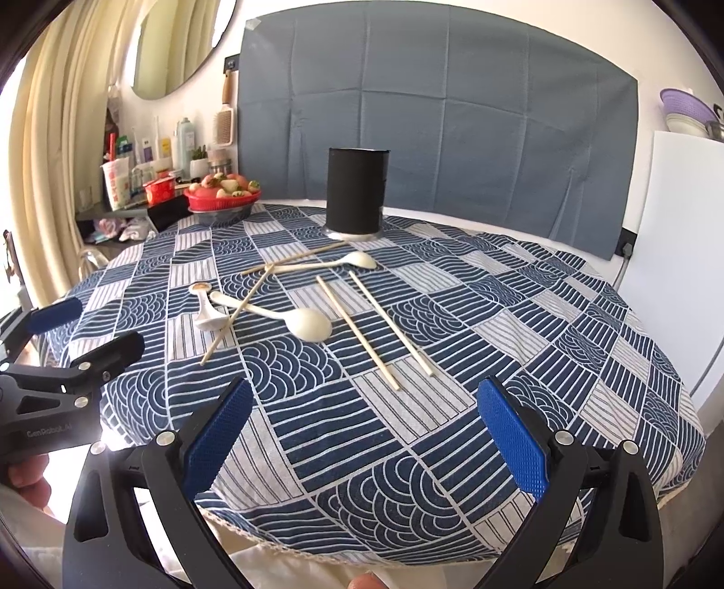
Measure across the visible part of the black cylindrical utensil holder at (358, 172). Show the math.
Actual size ~ 9.8 cm
Edge pixels: (327, 193), (384, 196)
Apparent size = sqrt((384 - 327)**2 + (196 - 193)**2) = 57 px
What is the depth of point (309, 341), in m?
0.245
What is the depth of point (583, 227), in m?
0.567
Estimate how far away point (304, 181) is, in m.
0.698
